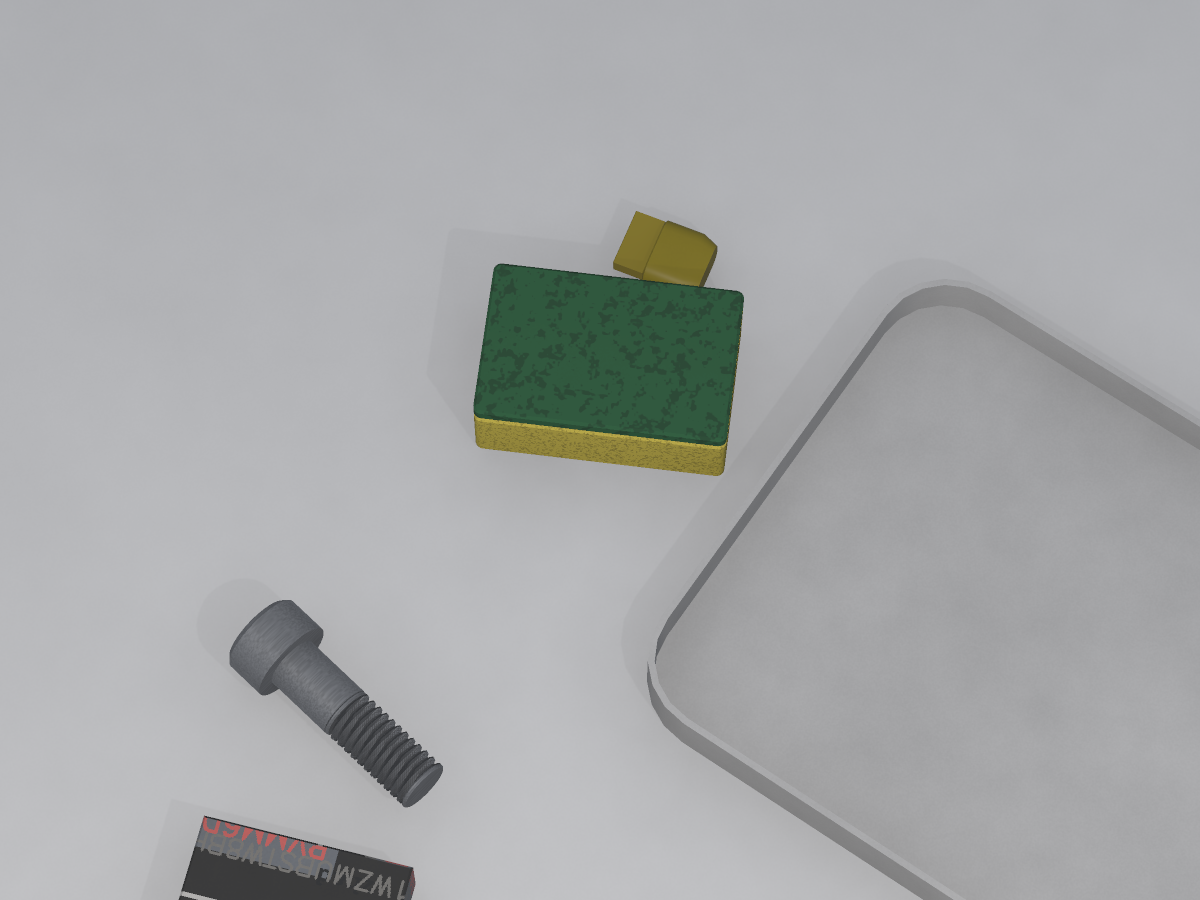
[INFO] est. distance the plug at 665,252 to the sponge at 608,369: 0.2ft.
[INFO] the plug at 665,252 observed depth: 4.8ft.
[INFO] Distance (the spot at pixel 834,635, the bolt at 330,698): 0.6ft.
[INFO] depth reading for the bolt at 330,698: 4.6ft.
